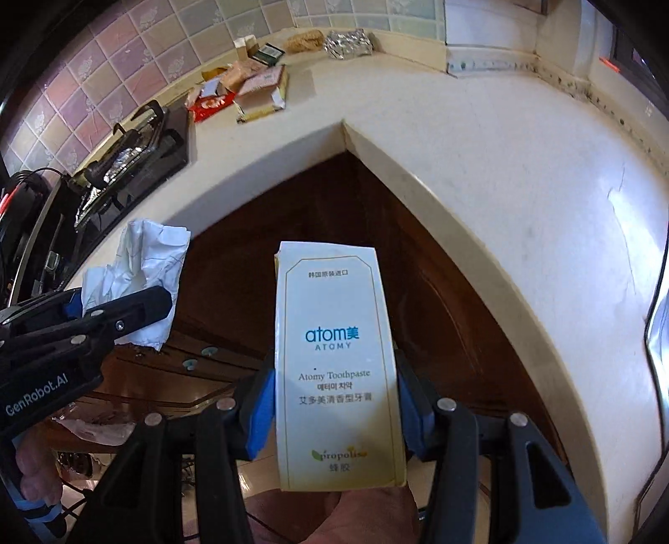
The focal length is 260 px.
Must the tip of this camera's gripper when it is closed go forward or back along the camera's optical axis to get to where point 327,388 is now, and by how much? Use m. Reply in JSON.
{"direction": "back", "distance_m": 0.032}

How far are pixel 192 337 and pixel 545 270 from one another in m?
0.495

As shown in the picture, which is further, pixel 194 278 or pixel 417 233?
pixel 194 278

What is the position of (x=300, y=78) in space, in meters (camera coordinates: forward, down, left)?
(0.270, -0.295, 0.050)

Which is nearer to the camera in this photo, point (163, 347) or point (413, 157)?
point (413, 157)

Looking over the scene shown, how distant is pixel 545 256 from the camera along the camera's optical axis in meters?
0.115

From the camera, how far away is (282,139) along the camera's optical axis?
0.658ft

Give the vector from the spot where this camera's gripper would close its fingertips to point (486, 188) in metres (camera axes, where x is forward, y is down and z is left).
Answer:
(0.012, -0.103, -0.100)

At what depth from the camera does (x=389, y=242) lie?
0.330 meters

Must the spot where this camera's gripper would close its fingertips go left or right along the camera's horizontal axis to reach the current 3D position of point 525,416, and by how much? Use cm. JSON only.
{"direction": "right", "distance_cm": 6.6}

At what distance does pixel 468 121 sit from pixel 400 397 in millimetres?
232

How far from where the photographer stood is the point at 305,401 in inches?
3.72

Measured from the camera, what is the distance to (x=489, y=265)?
0.125 metres

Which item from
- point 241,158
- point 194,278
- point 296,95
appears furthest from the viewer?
point 194,278

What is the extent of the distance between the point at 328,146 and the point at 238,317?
1.109 feet

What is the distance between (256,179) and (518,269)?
21.7cm

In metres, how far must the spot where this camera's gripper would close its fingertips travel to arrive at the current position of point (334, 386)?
0.032

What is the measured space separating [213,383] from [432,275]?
70.1 cm

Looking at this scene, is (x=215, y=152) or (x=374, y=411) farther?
(x=215, y=152)

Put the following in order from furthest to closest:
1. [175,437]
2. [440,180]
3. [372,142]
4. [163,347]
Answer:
[163,347] > [372,142] > [440,180] > [175,437]

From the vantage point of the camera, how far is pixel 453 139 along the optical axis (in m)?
0.165

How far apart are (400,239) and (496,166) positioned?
0.504ft

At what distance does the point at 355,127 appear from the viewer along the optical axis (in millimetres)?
189

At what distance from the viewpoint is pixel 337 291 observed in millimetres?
119

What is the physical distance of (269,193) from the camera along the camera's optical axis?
0.245 meters

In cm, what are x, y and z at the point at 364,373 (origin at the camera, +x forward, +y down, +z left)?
(10.0, 3.5, -1.2)

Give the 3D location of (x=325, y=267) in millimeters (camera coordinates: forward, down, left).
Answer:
(126, -10, 5)
